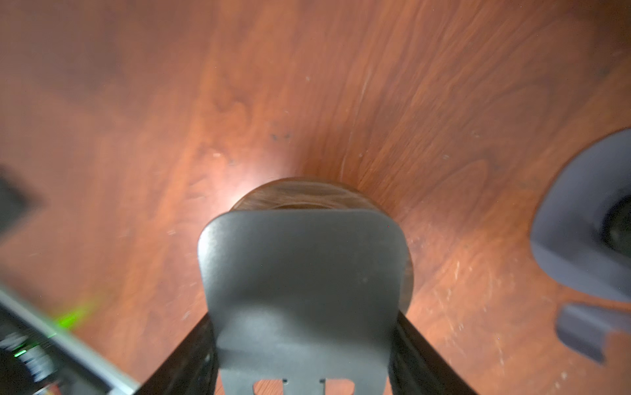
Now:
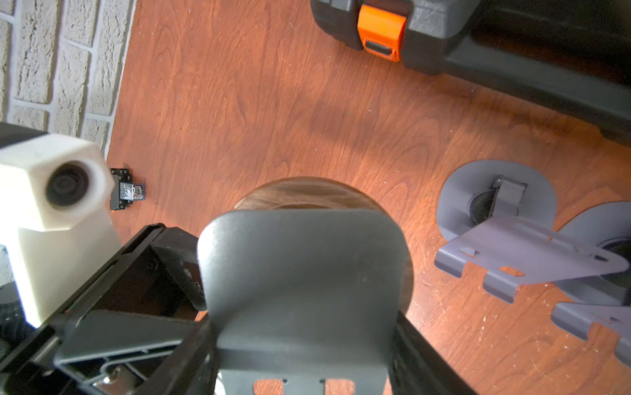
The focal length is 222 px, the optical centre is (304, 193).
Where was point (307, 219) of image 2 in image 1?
moved
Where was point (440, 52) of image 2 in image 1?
out of view
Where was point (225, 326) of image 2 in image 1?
moved
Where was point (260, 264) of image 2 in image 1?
moved
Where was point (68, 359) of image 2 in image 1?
out of view
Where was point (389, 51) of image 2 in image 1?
out of view
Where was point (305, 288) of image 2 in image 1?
moved
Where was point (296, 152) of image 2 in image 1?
[264, 82]
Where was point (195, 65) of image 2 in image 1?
out of view
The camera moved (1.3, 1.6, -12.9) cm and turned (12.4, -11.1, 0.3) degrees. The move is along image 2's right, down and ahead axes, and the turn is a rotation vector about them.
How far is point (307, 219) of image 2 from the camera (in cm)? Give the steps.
In image 1: it moved, so can't triangulate
Estimated depth ≈ 6.8 cm
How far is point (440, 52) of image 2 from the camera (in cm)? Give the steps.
In image 1: out of view, so can't triangulate
Estimated depth ≈ 15.9 cm
